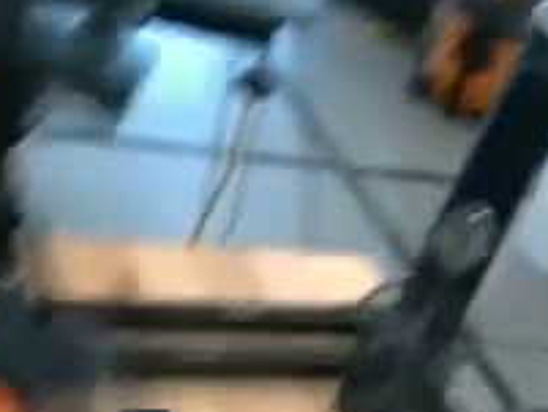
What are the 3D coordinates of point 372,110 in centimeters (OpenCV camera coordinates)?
(42.8, -40.1, 381.8)

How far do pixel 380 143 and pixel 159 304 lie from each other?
289.7 centimetres

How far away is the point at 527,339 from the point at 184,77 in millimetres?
1705

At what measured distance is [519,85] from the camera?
5.133 ft

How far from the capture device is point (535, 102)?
157.0 cm

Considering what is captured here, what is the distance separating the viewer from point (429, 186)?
10.838ft

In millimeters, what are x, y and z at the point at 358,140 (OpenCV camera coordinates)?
(339, -251, 3503)

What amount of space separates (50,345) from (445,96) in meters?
3.739

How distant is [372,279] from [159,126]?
7.452 feet

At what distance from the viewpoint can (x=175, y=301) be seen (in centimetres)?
72.4

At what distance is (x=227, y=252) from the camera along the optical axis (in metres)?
0.839

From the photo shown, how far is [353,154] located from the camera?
3352mm

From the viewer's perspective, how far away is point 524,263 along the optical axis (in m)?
2.957

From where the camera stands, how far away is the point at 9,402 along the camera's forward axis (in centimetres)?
50.5

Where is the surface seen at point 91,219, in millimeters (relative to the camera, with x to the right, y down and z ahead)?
(-482, 42, 2438)

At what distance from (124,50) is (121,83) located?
0.014 meters

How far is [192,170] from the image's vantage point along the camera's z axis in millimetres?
2854
